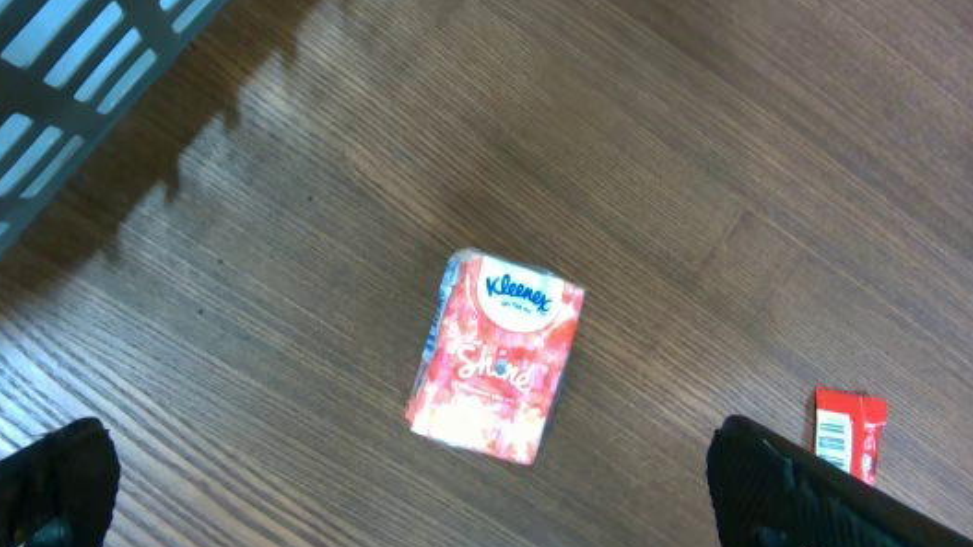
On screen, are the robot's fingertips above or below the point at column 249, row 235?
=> Below.
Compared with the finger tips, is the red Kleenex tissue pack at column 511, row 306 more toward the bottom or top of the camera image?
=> Top.
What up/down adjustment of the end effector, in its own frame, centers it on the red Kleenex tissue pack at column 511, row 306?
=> 2.2 in down.
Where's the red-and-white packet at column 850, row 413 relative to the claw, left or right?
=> Right.
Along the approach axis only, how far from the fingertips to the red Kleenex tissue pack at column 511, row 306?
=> 5.1 in.
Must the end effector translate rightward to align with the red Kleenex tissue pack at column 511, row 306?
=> Yes.
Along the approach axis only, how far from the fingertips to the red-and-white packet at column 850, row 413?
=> 5.9 in.
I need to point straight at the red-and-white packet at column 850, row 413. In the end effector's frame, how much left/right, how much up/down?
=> 8.3 in right / 5.1 in down.
